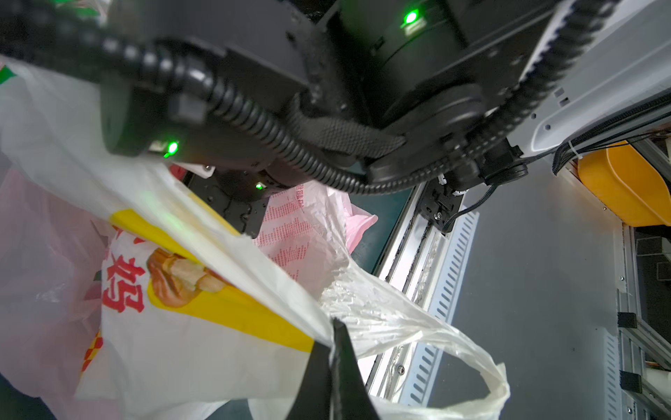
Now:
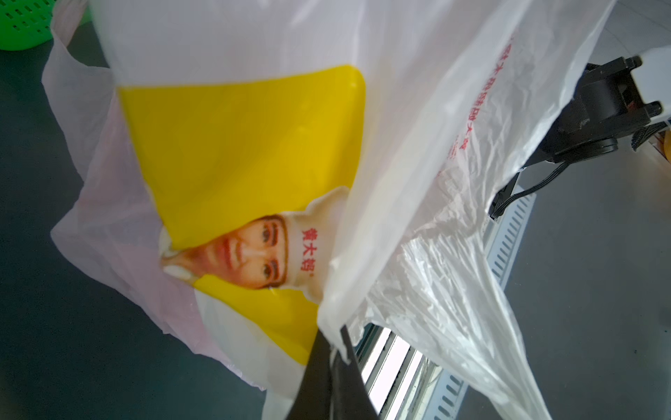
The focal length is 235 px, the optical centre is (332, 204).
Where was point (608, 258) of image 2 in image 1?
[544, 268]
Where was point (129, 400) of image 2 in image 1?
out of view
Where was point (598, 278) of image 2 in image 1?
[537, 286]
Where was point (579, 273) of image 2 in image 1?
[521, 283]
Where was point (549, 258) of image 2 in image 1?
[495, 271]
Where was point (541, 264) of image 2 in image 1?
[488, 276]
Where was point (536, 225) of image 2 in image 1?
[482, 242]
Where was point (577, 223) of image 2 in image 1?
[516, 238]
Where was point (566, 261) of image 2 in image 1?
[510, 273]
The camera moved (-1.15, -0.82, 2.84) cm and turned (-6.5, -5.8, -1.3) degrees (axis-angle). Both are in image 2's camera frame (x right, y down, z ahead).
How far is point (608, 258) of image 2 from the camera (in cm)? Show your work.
Same point in image 1: (544, 268)
Lens distortion: small
With the camera's turn undone = (544, 268) rotated by (6.5, 5.8, 1.3) degrees = (583, 251)
Parallax in x = 583 - 608 = -25 px
Pixels from centre = 583 - 332 = 251 px
Depth = (focal length · move right - pixels from centre · move ahead) / parallax = (235 · (-1.15) - 251 · 2.84) / (-25) = (-270.25 - 712.84) / (-25) = -983.09 / (-25) = 39.3 cm
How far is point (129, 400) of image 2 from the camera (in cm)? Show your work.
Same point in image 1: out of view, so can't triangulate
Depth by eye ≈ 20.4 cm
